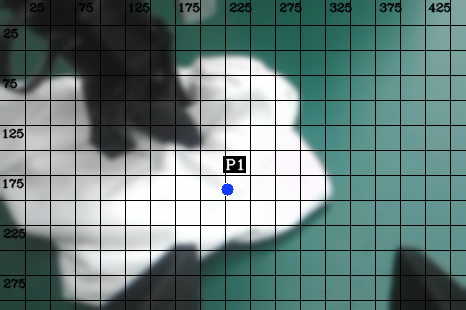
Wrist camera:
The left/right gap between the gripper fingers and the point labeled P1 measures 5 cm to the left.
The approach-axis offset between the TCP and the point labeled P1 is 21 cm.
